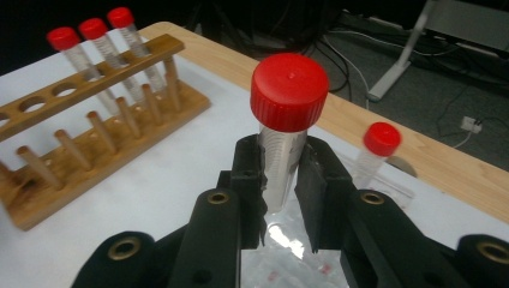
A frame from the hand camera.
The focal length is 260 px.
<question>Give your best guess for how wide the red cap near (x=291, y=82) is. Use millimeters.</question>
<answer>16 mm</answer>
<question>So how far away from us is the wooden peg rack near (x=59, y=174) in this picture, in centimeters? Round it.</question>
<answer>27 cm</answer>
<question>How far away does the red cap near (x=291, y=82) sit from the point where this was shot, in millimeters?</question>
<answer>55 mm</answer>
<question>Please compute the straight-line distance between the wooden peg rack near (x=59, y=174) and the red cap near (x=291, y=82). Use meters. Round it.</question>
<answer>0.31 m</answer>
